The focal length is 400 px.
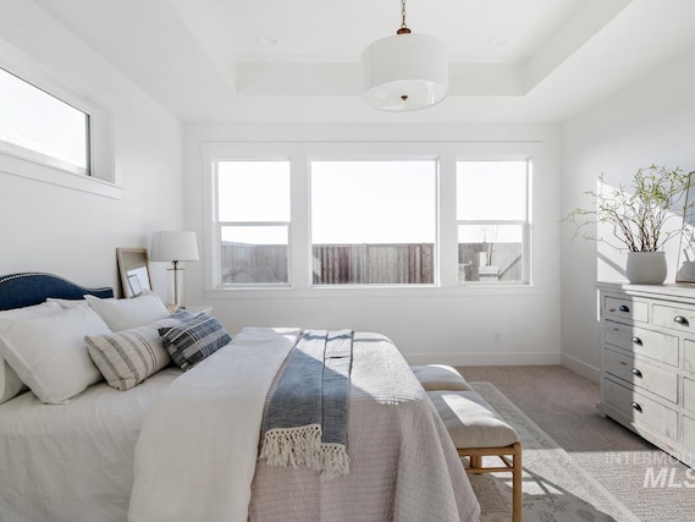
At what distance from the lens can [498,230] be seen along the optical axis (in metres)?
4.57

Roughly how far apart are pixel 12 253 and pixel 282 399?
1743 millimetres

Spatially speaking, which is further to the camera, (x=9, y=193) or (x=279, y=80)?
(x=279, y=80)

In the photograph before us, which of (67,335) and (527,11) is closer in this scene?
(67,335)

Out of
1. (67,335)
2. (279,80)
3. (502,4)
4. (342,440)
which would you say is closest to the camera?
(342,440)

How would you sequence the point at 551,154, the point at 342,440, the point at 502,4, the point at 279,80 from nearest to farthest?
the point at 342,440 < the point at 502,4 < the point at 279,80 < the point at 551,154

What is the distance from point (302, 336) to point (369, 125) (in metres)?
2.62

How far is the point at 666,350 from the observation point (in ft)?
7.86

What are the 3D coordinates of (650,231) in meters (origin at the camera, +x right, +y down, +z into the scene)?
(2.42, -0.23, 3.15)

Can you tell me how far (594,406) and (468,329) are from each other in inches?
57.1

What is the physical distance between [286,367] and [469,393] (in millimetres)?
1012

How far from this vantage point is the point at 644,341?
2572mm

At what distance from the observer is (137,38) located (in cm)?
269

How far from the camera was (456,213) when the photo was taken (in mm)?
4492

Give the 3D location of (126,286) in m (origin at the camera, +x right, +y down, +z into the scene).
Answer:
(-1.73, 0.20, 3.17)

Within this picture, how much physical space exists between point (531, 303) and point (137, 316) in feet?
12.8

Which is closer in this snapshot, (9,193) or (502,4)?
(9,193)

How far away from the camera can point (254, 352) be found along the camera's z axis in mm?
2239

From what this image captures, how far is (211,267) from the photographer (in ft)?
14.6

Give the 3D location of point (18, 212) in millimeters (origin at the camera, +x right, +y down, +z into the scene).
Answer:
(-1807, -268, 2237)

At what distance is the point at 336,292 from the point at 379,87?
9.11 feet

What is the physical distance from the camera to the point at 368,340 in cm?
268

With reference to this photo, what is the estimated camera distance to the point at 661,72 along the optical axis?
120 inches
